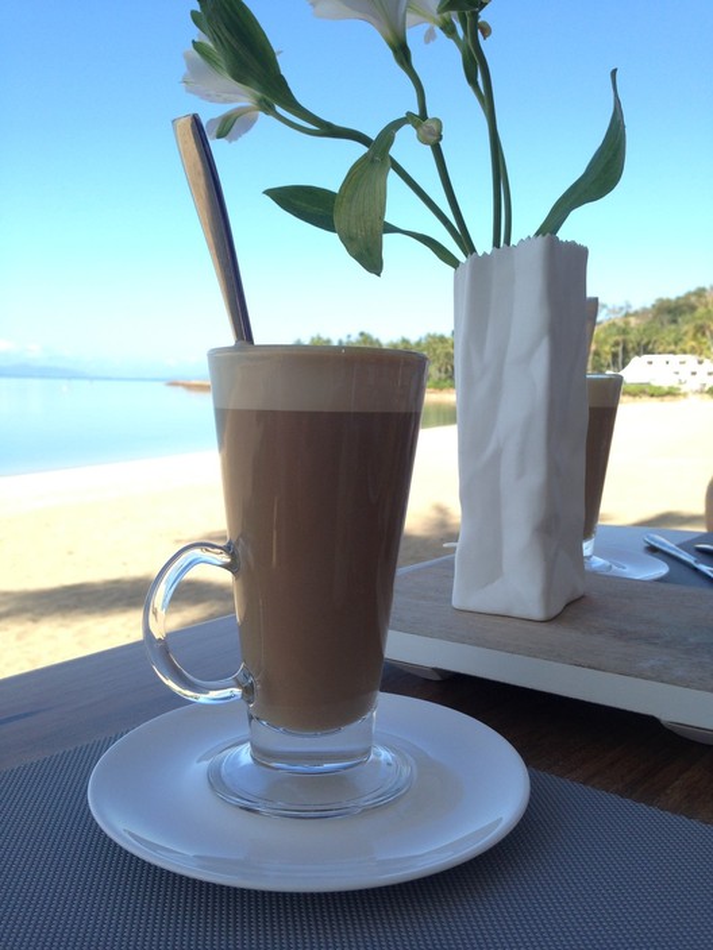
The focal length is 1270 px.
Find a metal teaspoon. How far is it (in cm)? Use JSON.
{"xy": [214, 217], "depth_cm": 46.0}
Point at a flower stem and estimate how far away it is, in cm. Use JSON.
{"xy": [490, 131], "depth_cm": 55.0}
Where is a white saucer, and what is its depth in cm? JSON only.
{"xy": [295, 848], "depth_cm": 37.6}
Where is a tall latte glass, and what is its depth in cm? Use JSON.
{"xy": [305, 571], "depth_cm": 43.1}
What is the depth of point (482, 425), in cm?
56.1
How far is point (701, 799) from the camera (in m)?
0.427
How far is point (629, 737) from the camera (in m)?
0.474
